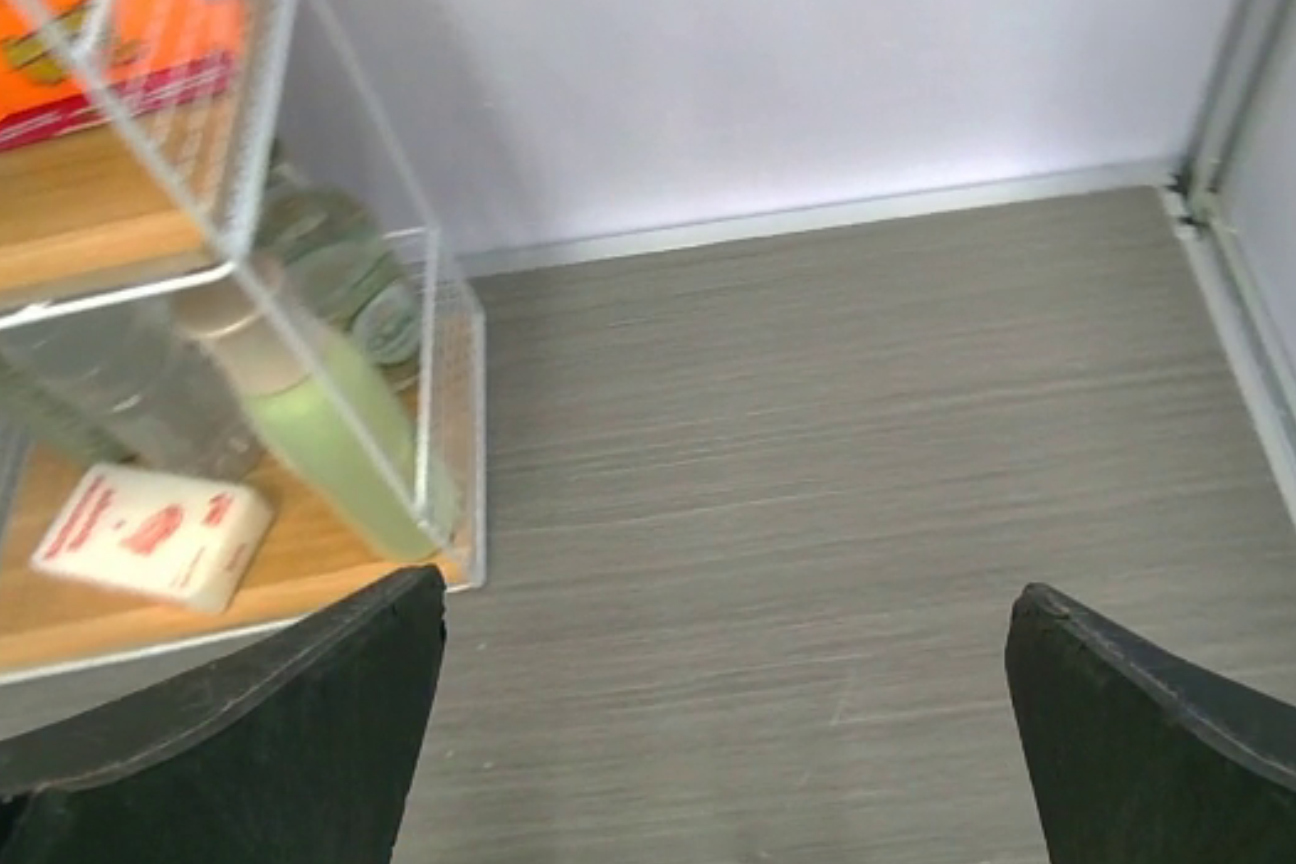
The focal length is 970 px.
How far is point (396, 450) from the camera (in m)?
0.47
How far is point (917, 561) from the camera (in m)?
0.50
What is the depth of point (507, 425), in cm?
58.3
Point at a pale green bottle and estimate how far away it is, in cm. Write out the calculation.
Pixel: (297, 408)
Edges: (269, 450), (379, 372)
Apparent size = √((379 − 269)² + (450 − 372)²) = 135 px
True size ≈ 6.1 cm
Depth = focal length × true size ÷ apparent size = 970 × 6.1 ÷ 135 = 43.8 cm
